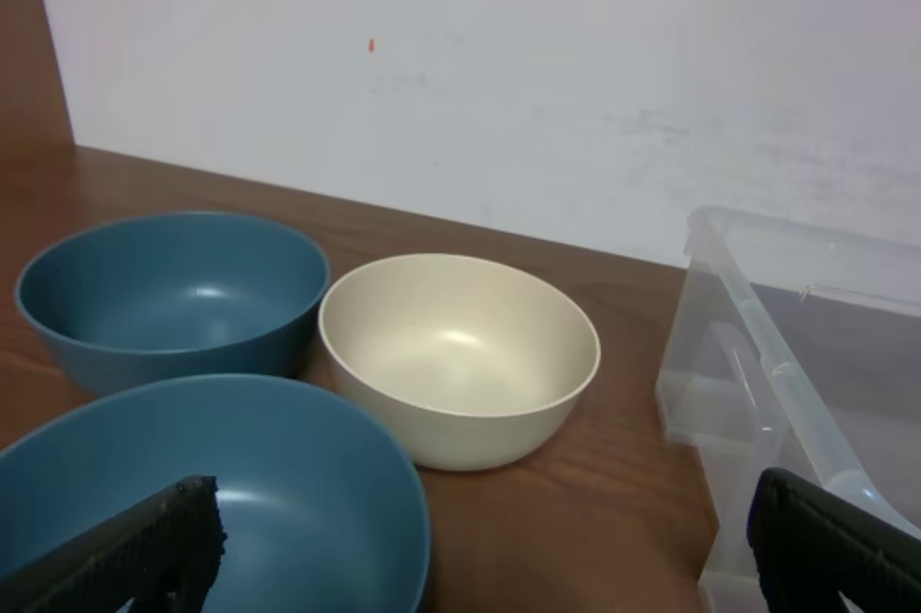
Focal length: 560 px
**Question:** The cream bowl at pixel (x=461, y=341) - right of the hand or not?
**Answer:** Nope

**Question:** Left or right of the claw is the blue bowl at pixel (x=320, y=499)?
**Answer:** Left

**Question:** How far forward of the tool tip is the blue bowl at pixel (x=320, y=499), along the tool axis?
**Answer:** 0.126 m

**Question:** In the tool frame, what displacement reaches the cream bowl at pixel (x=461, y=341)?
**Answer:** Left: 0.011 m, down: 0.134 m and forward: 0.290 m

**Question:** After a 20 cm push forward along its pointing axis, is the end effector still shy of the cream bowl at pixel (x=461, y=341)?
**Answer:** Yep

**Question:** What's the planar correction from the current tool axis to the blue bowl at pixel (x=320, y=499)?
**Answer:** Left: 0.073 m and down: 0.127 m

